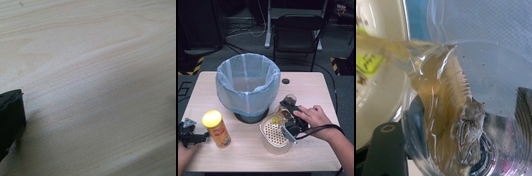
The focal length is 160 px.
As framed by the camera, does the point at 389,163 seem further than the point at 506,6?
No

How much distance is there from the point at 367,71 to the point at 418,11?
0.08 m

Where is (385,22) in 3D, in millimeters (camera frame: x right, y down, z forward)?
(-46, -53, 134)

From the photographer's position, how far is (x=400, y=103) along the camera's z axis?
0.14 meters

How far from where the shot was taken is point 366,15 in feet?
0.42

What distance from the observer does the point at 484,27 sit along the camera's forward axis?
0.14m

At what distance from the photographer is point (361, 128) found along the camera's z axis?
0.396 ft

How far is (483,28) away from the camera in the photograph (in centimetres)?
14.2

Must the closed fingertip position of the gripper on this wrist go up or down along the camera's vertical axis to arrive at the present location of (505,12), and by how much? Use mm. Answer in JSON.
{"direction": "up", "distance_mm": 73}

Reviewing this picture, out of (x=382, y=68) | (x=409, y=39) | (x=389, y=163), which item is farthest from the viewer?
(x=382, y=68)

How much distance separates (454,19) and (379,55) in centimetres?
7.5

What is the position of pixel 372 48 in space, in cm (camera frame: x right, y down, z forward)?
(-5.1, -2.9, 12.2)

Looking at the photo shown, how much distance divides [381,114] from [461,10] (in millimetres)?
115

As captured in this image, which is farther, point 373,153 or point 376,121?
point 376,121

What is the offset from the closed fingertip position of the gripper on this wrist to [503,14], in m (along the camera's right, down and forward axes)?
(0.029, -0.072, 0.022)

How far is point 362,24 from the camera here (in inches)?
5.00

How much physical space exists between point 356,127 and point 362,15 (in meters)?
0.08

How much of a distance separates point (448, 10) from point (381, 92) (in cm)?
9.7

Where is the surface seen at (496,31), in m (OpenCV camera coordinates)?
(0.047, -0.051, 0.137)

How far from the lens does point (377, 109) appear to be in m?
0.13

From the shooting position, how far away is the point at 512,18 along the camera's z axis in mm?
130

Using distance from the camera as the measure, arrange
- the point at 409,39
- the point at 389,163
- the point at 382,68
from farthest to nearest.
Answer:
1. the point at 382,68
2. the point at 409,39
3. the point at 389,163

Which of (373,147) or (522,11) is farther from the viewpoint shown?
(522,11)

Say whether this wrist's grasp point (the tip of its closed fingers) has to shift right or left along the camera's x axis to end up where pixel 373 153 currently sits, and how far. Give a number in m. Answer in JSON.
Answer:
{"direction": "left", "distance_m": 0.048}

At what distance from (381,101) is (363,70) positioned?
0.093 feet

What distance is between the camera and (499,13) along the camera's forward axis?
133 millimetres

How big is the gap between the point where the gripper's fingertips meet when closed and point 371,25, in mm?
100
